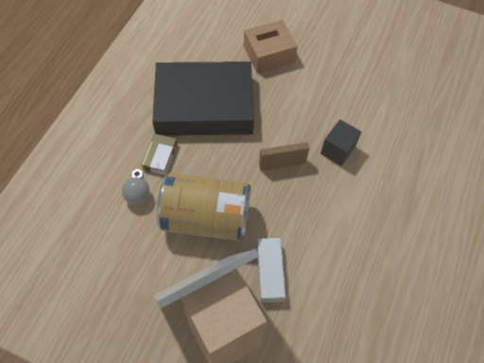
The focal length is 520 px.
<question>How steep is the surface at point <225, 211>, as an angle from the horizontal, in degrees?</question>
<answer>28°</answer>
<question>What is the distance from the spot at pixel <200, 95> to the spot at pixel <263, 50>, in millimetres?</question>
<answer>124 mm</answer>
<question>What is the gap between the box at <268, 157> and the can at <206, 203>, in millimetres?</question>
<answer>47 mm</answer>
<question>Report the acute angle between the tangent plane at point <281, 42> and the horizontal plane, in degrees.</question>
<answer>0°</answer>
